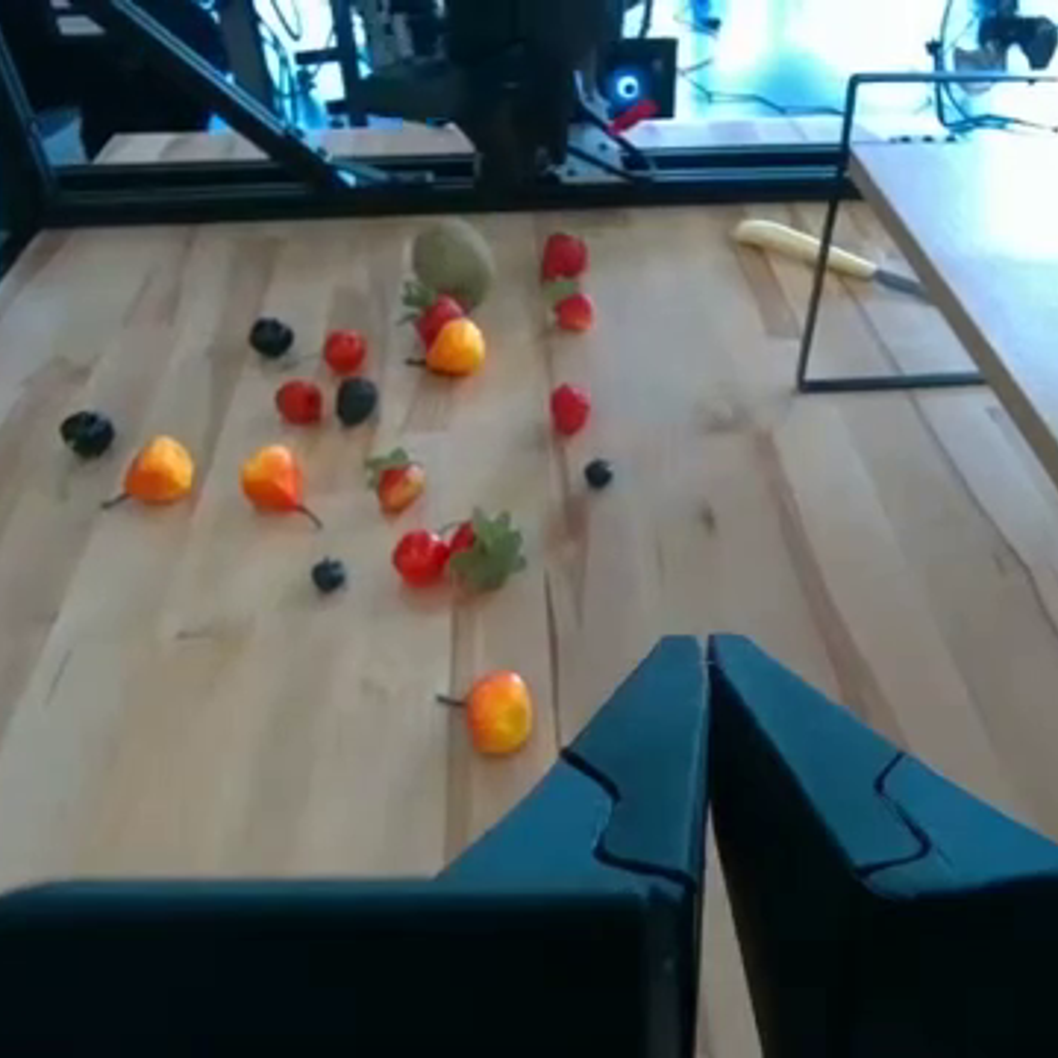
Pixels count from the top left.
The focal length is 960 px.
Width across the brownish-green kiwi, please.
0.058 meters
